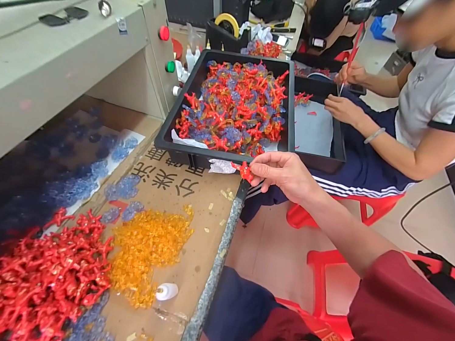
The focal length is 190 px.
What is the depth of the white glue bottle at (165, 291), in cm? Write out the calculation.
Edges: (156, 291), (178, 291)
Actual size ≈ 3.7 cm
Size in pixels = 178 - 156 = 22 px
Depth = focal length × actual size / size in pixels = 190 × 3.7 / 22 = 32.0 cm
